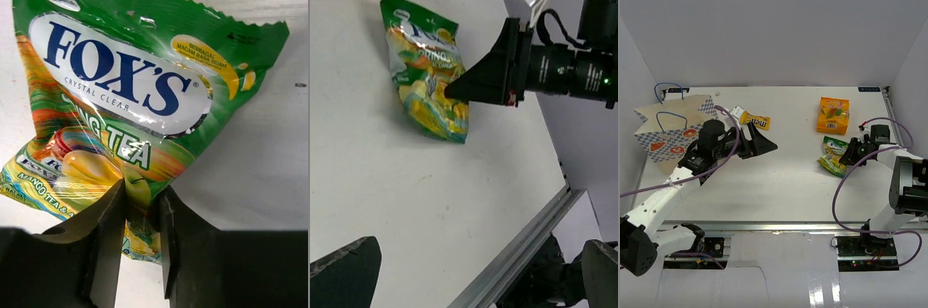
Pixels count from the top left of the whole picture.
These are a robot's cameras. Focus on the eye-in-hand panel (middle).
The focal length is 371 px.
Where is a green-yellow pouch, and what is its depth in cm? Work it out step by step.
Location: (420, 59)
Endpoints: (416, 3), (438, 136)
Span in pixels = √((438 − 416)² + (136 − 3)²) = 135 px
Actual span ≈ 16.5 cm
Distance from the camera = focal length × actual span ÷ span in pixels = 371 × 16.5 ÷ 135 = 45.3 cm
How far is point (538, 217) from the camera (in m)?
0.662
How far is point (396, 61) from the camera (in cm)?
41.9
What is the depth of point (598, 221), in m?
0.839
